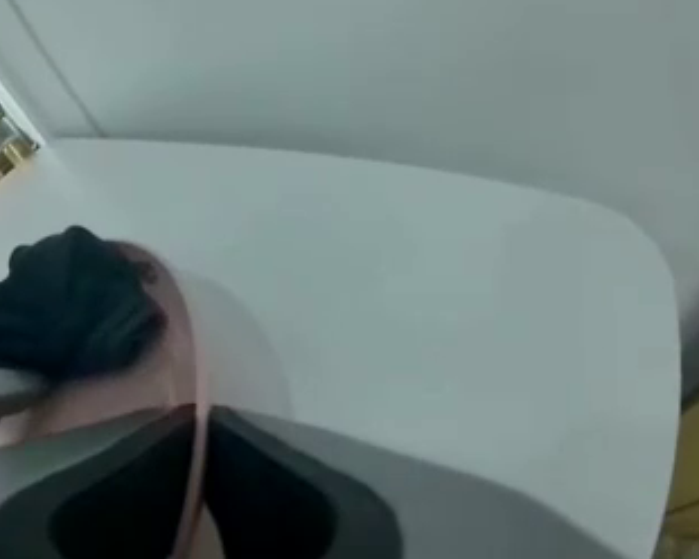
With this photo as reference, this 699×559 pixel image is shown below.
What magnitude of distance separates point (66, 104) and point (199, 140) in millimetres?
426

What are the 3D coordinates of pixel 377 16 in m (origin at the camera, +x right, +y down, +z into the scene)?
(0.042, -0.223, 0.260)

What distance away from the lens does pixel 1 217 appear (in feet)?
1.157

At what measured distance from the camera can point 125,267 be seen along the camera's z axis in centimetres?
12.8

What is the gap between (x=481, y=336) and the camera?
14.3 centimetres

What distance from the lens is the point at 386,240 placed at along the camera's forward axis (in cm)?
18.4

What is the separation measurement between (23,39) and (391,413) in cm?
89.9

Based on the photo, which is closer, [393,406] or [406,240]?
[393,406]

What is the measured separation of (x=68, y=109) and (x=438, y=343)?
870 mm

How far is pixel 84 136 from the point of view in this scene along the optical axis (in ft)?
1.982

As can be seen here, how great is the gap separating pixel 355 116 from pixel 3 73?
0.984 m

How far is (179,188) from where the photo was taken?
0.264m

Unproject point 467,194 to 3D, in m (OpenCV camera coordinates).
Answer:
(0.067, -0.044, 0.194)

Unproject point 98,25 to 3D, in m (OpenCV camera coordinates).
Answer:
(-0.347, -0.394, 0.330)

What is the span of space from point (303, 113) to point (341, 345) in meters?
0.317

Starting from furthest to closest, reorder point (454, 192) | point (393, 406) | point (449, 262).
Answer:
1. point (454, 192)
2. point (449, 262)
3. point (393, 406)

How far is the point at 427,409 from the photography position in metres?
0.130

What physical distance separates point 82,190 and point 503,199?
1.406ft

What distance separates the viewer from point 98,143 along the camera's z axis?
42.4 cm

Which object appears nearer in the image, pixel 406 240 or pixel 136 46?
pixel 406 240

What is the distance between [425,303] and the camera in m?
0.159

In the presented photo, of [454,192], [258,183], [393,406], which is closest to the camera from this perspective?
[393,406]

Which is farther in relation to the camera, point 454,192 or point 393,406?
point 454,192
